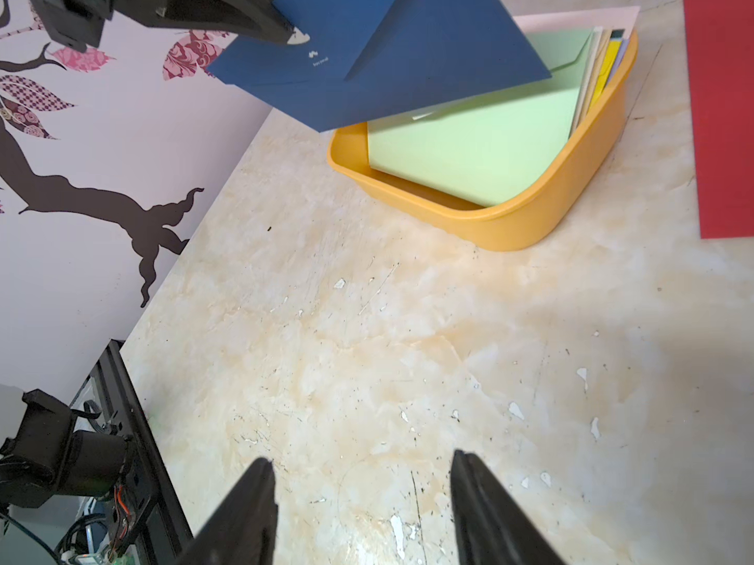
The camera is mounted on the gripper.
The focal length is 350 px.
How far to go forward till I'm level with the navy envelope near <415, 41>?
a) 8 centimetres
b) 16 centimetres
b) 16 centimetres
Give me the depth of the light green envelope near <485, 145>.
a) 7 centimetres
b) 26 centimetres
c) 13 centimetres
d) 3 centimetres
b) 26 centimetres
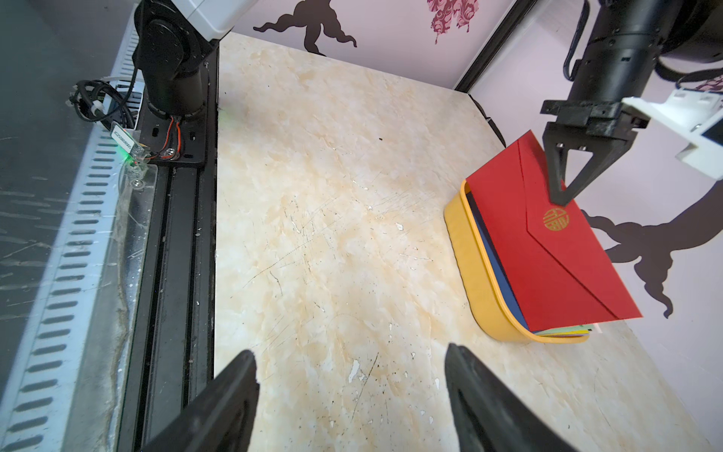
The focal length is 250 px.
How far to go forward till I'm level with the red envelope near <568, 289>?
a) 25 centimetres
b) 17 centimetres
b) 17 centimetres
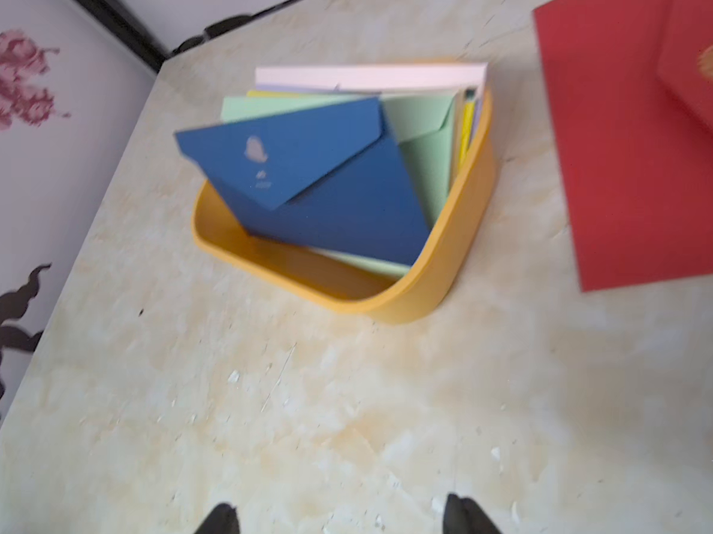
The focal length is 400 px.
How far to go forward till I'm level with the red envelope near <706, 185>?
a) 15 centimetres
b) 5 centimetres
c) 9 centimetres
a) 15 centimetres
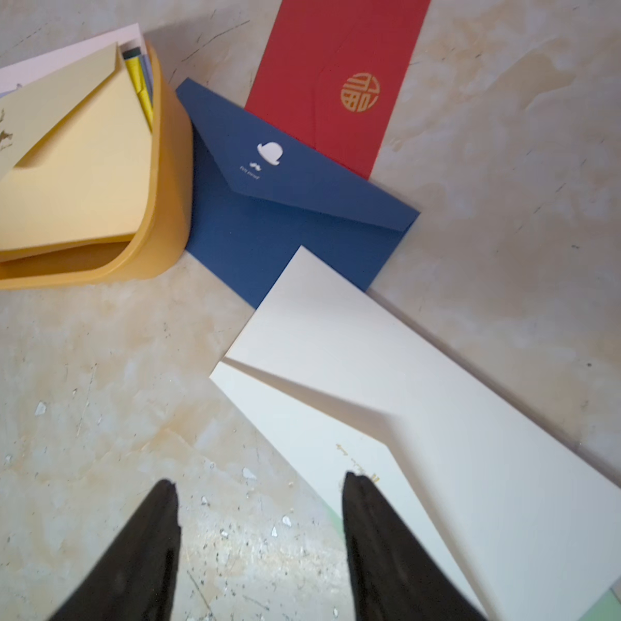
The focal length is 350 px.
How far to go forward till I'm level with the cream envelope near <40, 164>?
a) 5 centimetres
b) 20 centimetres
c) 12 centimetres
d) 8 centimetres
b) 20 centimetres
